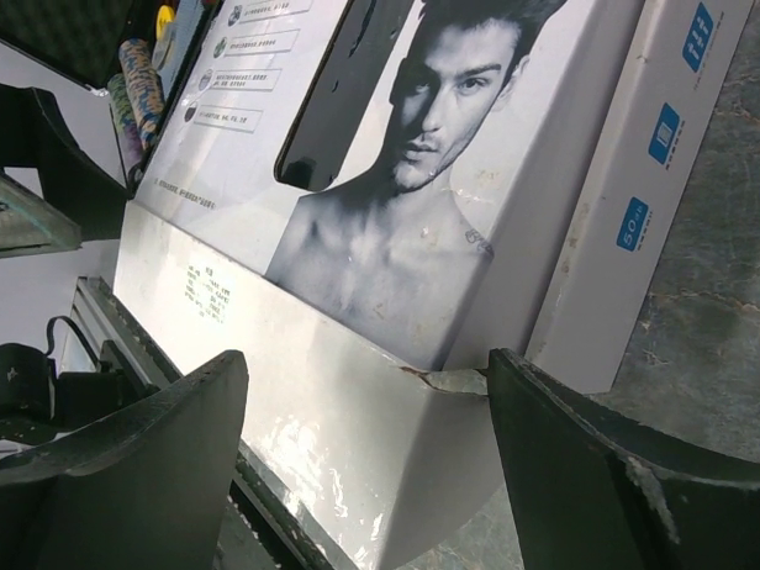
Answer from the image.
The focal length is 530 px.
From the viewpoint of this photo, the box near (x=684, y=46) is 6.2 inches away.
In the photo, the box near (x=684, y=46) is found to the right of the gripper.
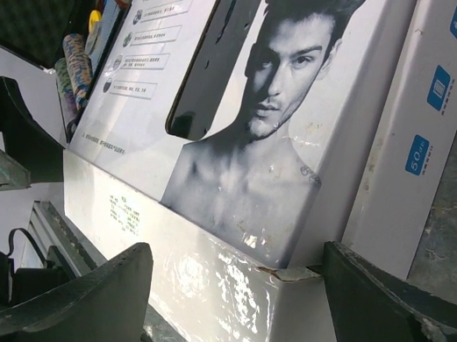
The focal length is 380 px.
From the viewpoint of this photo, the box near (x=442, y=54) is 6.0 inches away.
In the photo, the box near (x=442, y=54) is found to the right of the gripper.
